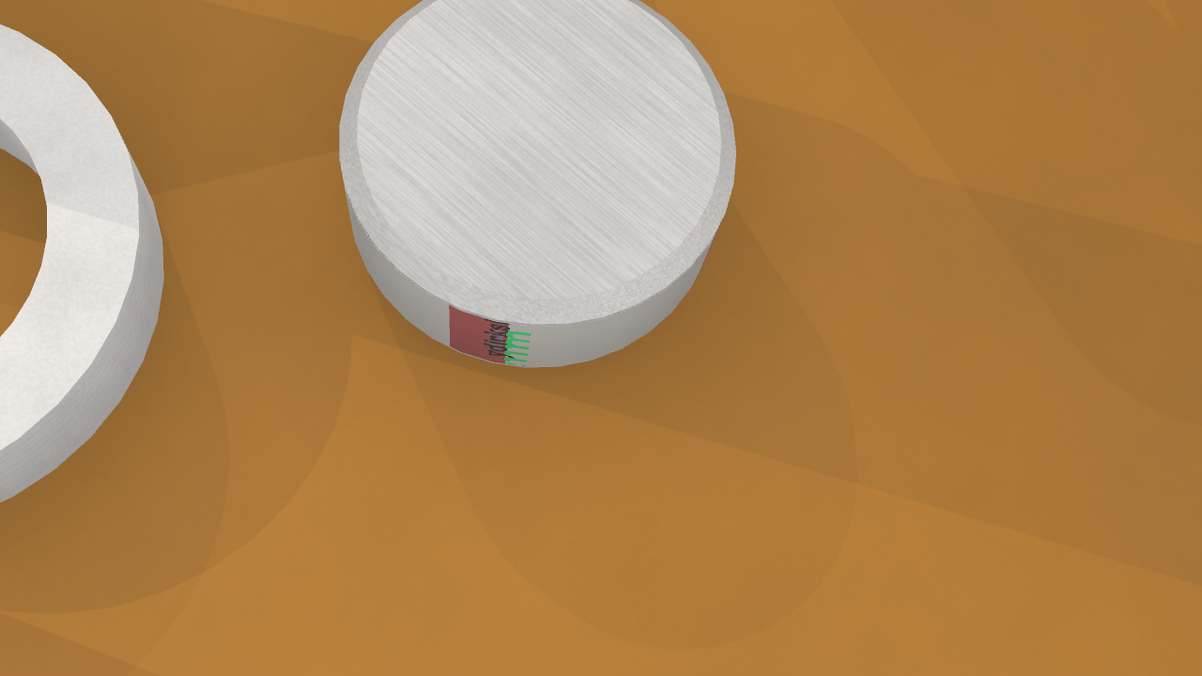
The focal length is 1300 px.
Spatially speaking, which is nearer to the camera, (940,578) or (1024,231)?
(940,578)

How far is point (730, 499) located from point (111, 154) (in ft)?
0.498

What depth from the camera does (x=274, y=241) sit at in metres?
0.297

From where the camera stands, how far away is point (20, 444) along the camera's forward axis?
254 mm

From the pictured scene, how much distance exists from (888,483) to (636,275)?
0.256 feet

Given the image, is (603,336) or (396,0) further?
(396,0)

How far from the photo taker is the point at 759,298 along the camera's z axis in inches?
11.99

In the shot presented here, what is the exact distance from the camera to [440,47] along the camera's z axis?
0.915ft

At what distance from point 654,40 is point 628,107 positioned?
0.018m

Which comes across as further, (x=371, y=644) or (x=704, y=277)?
(x=704, y=277)

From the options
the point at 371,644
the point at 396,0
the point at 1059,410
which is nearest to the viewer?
the point at 371,644

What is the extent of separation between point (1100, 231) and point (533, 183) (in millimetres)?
146

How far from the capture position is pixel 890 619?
281 millimetres

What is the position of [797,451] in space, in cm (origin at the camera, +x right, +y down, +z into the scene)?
(4.4, 2.5, 29.2)

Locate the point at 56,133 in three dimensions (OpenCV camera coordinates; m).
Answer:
(-0.115, -0.043, 0.275)

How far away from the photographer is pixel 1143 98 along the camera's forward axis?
33.5 centimetres

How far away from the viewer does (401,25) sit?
0.920ft

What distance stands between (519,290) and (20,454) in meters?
0.104

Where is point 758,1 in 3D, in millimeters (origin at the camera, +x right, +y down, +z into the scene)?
(40, -86, 333)

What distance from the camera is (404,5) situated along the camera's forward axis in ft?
1.058

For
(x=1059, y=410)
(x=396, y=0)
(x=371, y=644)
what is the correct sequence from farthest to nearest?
(x=396, y=0)
(x=1059, y=410)
(x=371, y=644)

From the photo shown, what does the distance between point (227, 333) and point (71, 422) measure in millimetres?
39

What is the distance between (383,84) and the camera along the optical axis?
274mm
